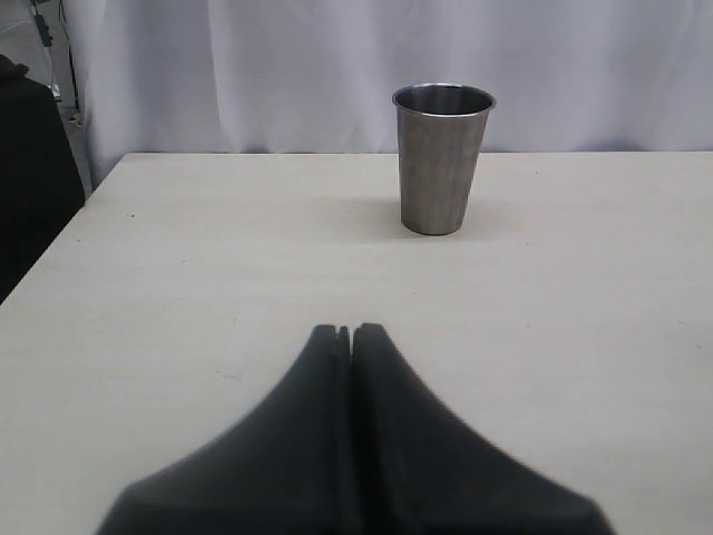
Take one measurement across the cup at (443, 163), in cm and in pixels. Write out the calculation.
Physical size ≈ 14.1 cm
Edge pixels: (443, 84), (443, 234)
Apparent size = 234 − 84 = 150 px
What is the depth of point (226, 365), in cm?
37.4
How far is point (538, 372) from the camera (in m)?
0.366
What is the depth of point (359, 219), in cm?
54.4
